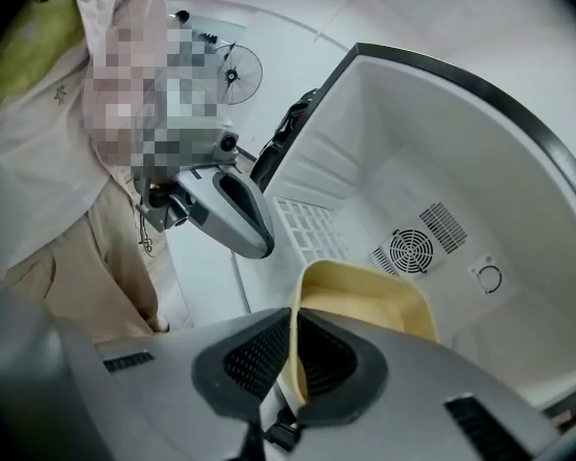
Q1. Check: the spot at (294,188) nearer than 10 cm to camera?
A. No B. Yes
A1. A

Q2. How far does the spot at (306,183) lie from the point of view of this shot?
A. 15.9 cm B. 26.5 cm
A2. B

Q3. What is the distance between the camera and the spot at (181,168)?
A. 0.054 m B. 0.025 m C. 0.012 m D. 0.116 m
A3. D

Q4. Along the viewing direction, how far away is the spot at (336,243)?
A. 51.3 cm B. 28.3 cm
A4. B

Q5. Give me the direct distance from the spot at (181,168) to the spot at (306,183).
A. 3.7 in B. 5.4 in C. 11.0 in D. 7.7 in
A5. D

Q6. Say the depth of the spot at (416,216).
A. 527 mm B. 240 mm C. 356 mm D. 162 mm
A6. B

